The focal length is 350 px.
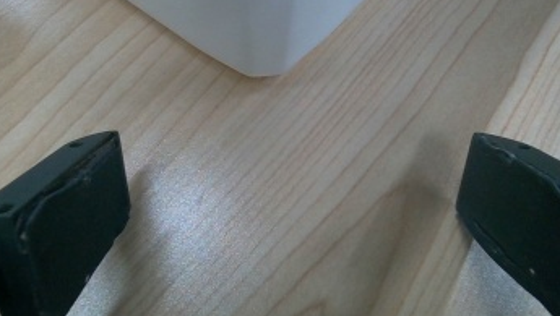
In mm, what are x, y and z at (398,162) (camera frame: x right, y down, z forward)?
(35, 1, 106)

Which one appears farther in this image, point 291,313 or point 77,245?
point 291,313

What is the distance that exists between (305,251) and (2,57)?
4.62 inches

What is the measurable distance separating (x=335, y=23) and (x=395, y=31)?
0.024m

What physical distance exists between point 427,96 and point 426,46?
21mm

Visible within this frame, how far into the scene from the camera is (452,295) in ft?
0.303

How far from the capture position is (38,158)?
0.333ft

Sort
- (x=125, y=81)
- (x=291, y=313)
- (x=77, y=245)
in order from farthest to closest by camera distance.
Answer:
(x=125, y=81) > (x=291, y=313) > (x=77, y=245)

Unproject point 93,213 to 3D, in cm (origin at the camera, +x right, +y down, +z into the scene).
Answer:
(-3.9, 1.1, 7.2)

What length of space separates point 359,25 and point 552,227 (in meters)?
0.087

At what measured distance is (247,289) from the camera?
91mm

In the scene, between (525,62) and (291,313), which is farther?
(525,62)

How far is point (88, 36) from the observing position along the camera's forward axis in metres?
0.119

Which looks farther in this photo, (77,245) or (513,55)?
(513,55)

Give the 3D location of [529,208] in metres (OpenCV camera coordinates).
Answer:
(0.049, 0.010, 0.070)

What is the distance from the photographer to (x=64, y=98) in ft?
0.359

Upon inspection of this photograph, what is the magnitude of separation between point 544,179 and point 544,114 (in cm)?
6.3

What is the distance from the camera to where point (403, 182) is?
103 millimetres

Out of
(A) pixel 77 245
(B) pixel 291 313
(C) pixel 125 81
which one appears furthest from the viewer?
(C) pixel 125 81

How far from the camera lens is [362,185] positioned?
0.103 m

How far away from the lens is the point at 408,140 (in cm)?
10.9

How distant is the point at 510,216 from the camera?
74mm

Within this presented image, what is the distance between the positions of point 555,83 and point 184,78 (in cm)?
12.4
